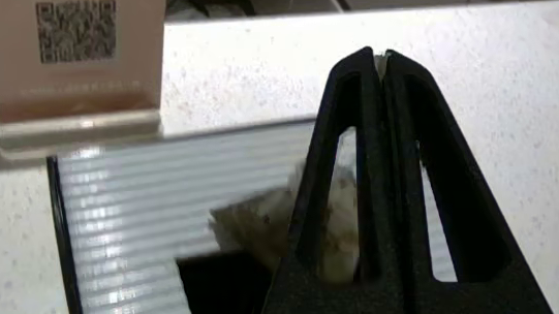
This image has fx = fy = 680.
Input: Let me know whether the QR sign exceeds 7 cm in width. (Y/N)
Output: N
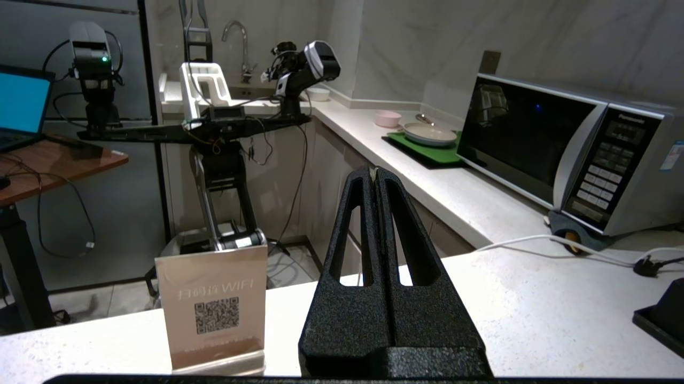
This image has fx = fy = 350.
Input: Let me know whether the QR code exceeds 3 cm in width. (Y/N)
Output: Y
